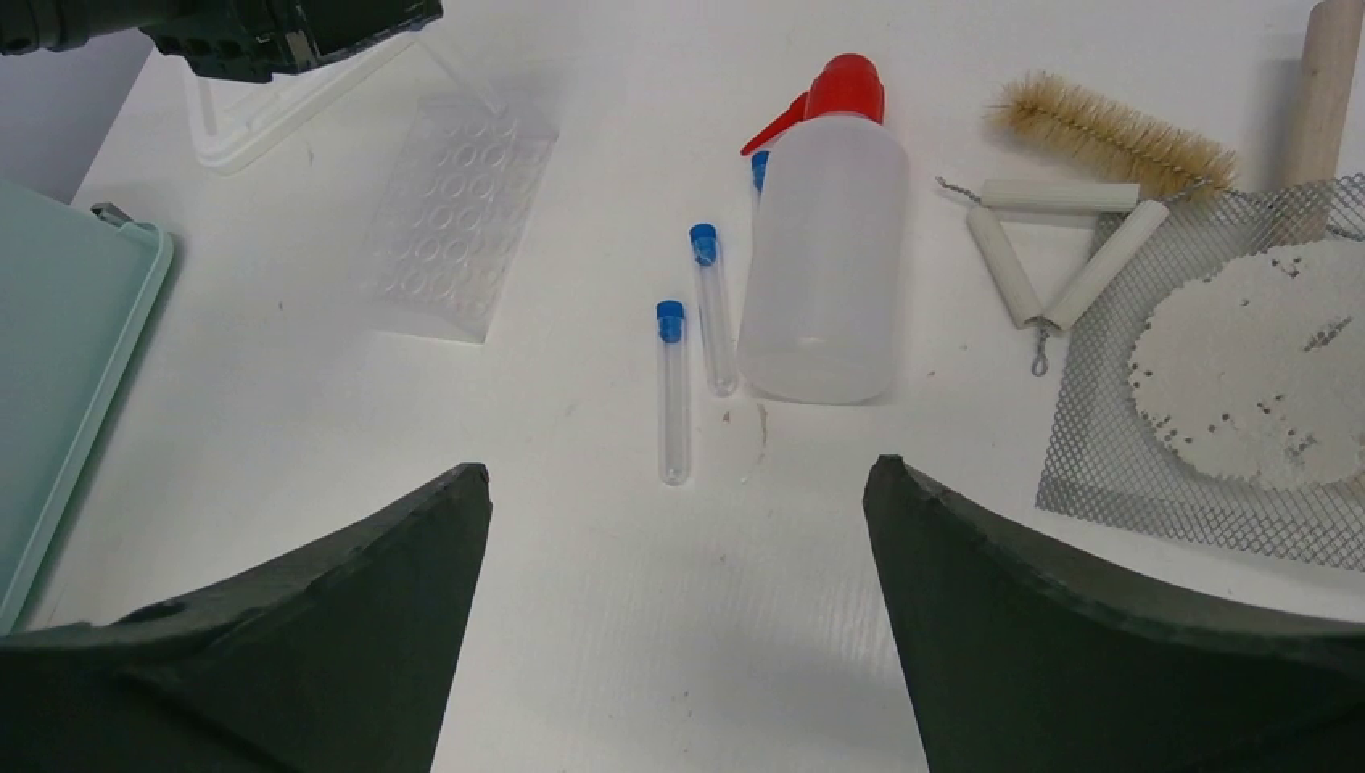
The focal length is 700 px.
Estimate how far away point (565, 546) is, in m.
0.31
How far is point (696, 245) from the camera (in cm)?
32.5
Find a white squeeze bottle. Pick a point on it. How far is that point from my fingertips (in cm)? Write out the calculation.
Where the fingertips would meet: pixel (677, 476), depth ≈ 14.9 cm
White squeeze bottle: pixel (816, 330), depth ≈ 24.5 cm
Forward = object depth - fingertip depth = 24.5 - 14.9 = 9.6 cm
Right of the fingertips ≈ 4.8 cm
Down from the fingertips ≈ -4.0 cm
Total distance = √(forward² + right² + down²) = √(9.6² + 4.8² + (-4.0)²) = 11.5 cm
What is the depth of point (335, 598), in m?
0.08
